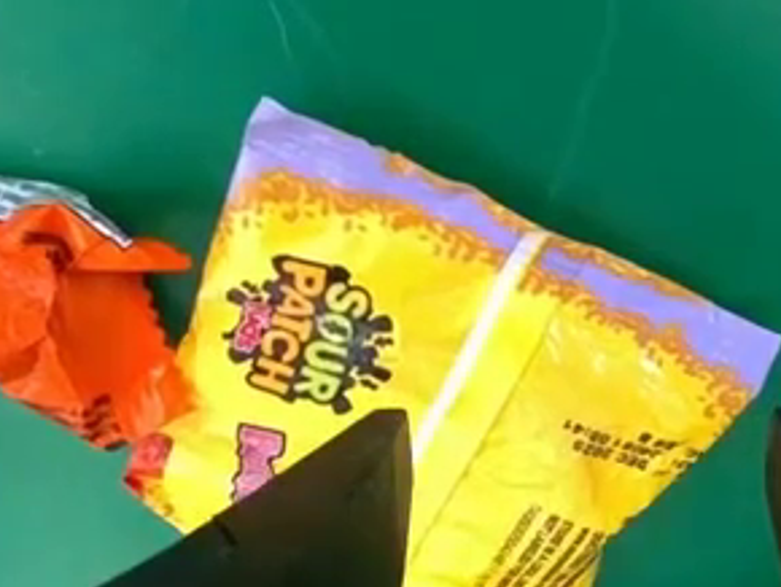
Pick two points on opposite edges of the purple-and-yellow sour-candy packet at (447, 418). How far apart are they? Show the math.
Real size: about 7.1 cm
Endpoints: (198, 299), (640, 511)
Apparent size = sqrt((640 - 198)^2 + (511 - 299)^2) = 490 px
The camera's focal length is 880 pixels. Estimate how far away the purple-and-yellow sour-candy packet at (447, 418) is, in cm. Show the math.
Depth = focal length * real size / apparent size = 880 * 7.1 / 490 = 12.8 cm
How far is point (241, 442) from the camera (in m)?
0.129
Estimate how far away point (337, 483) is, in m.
0.080
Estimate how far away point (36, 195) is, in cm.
11.4
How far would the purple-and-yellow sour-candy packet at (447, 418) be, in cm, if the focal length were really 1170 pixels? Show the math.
Depth = focal length * real size / apparent size = 1170 * 7.1 / 490 = 17.0 cm
